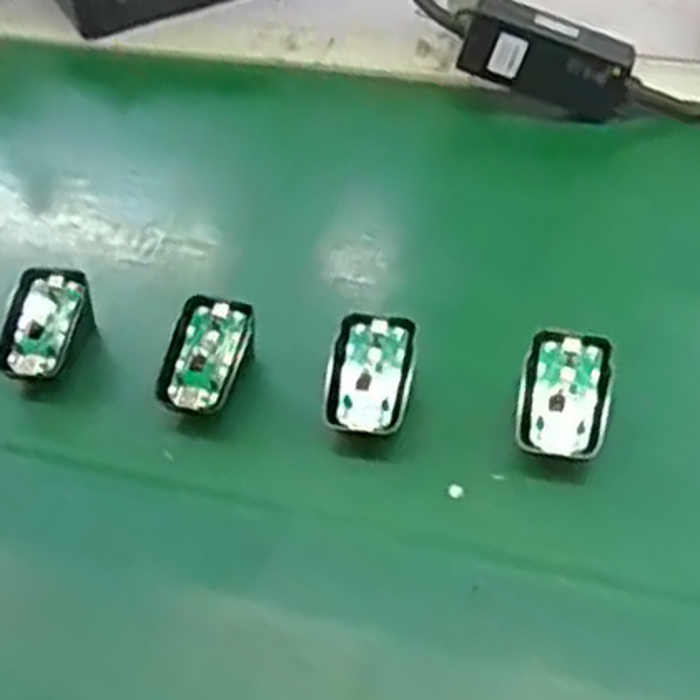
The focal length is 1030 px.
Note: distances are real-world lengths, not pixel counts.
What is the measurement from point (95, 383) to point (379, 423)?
0.614 ft

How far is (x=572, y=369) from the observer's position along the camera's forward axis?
535 millimetres

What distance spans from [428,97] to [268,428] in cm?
36.5

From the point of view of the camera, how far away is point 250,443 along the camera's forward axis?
585 millimetres

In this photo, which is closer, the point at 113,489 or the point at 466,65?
the point at 113,489

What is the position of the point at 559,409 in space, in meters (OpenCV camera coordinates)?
(0.108, 0.031, 0.527)

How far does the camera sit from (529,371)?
536 millimetres

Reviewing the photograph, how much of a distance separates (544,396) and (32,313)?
29.9 centimetres

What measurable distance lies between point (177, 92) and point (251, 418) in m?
0.458

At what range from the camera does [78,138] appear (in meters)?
0.985

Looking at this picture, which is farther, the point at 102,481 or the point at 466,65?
the point at 466,65

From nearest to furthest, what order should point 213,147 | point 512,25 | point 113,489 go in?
point 113,489, point 512,25, point 213,147

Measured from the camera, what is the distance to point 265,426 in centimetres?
59.6

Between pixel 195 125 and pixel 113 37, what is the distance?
0.436ft

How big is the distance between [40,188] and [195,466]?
21.23 inches

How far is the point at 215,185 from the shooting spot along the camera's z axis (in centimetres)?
102.6

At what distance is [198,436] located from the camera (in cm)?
58.6

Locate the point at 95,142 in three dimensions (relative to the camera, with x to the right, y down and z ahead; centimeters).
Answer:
(-24.4, -19.9, 98.9)

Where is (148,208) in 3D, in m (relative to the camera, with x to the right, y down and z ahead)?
(-0.204, -0.143, 1.042)

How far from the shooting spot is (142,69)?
0.930 meters

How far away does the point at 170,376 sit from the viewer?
1.860 ft

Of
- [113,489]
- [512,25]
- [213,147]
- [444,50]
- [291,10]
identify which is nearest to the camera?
[113,489]

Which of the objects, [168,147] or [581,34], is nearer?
[581,34]
